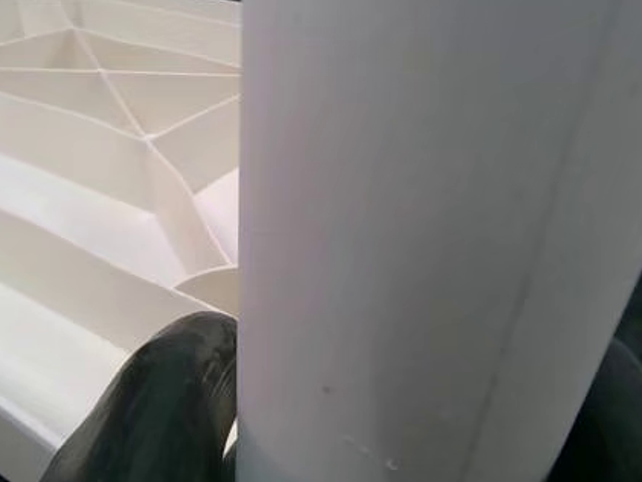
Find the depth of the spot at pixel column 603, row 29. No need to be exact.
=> 47 millimetres.
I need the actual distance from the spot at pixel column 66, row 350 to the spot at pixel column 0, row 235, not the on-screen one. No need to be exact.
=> 54 millimetres.
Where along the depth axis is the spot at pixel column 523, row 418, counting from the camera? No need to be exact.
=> 56 millimetres.
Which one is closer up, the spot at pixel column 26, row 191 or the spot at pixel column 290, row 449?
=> The spot at pixel column 290, row 449.
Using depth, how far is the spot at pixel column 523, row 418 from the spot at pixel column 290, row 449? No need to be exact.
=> 23 millimetres.
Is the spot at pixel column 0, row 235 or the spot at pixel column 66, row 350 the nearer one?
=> The spot at pixel column 66, row 350.
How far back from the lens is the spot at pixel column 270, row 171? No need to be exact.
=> 55 millimetres.
